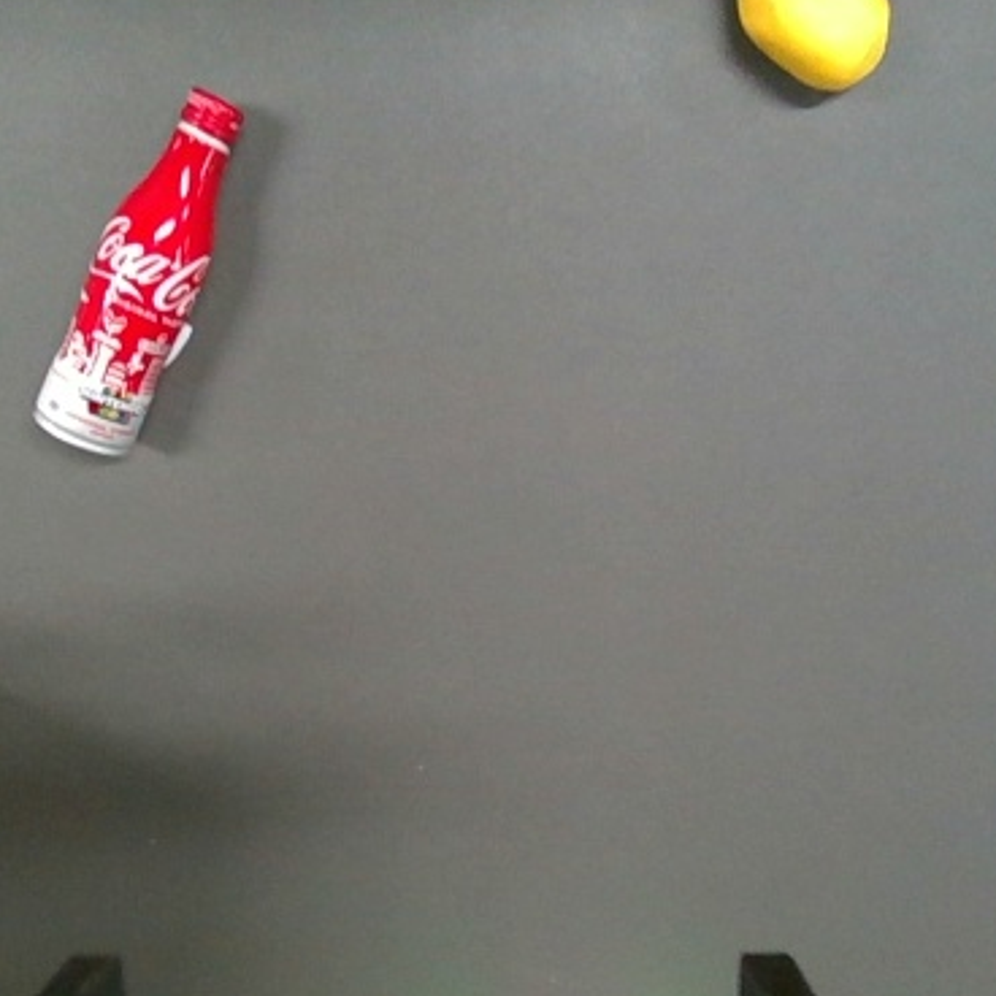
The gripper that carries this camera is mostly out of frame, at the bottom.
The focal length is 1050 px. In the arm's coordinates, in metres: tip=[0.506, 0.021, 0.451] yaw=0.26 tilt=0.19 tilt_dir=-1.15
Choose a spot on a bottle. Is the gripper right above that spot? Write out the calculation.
Bottle: at (152, 255)
Spot straight below the gripper: (444, 454)
Error right in the picture ≈ -0.139 m
Error up in the picture ≈ 0.111 m
Picture right, in the arm's axes = (cos(yaw), sin(yaw)) = (cos(0.26), sin(0.26)) = (0.966, 0.257)
Picture up, in the arm's axes = (-sin(yaw), cos(yaw)) = (-0.257, 0.966)
Move = error right × picture right + error up × picture up = -0.139 × (0.966, 0.257) + 0.111 × (-0.257, 0.966) = (-0.163, 0.072) m
New position = tip + move = (0.506, 0.021) + (-0.163, 0.072) = (0.343, 0.093) m
Distance to move = √((-0.163)² + 0.072²) = 0.178 m
Lined up (within 0.02 m)? 0.178 ≥ 0.02, so no
